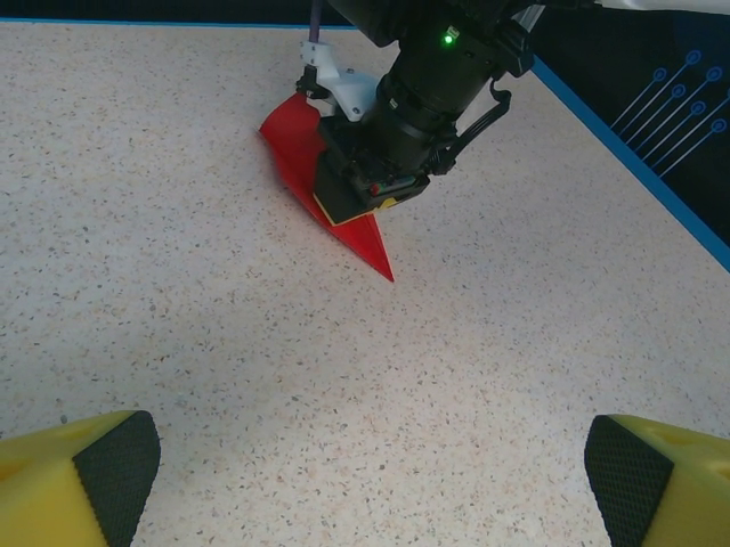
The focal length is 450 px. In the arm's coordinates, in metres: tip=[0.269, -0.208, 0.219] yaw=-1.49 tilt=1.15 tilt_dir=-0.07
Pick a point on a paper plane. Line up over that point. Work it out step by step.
Paper plane: pixel (291, 139)
Spot straight below the gripper: (254, 541)
Error right in the image ≈ -0.022 m (measured in the arm's xy plane; from this camera angle, the point appears right of the landing spot)
Error up in the image ≈ 0.310 m
Image right, in the arm's axes = (cos(yaw), sin(yaw)) = (cos(-1.49), sin(-1.49)) = (0.081, -0.997)
Image up, in the arm's axes = (-sin(yaw), cos(yaw)) = (0.997, 0.081)
Move = error right * image right + error up * image up = -0.022 * (0.081, -0.997) + 0.310 * (0.997, 0.081) = (0.307, 0.047) m
New position = tip + move = (0.269, -0.208) + (0.307, 0.047) = (0.576, -0.161) m
Distance to move = sqrt(0.307^2 + 0.047^2) = 0.311 m
Lined up already (within 0.02 m)? 0.311 >= 0.02, so no
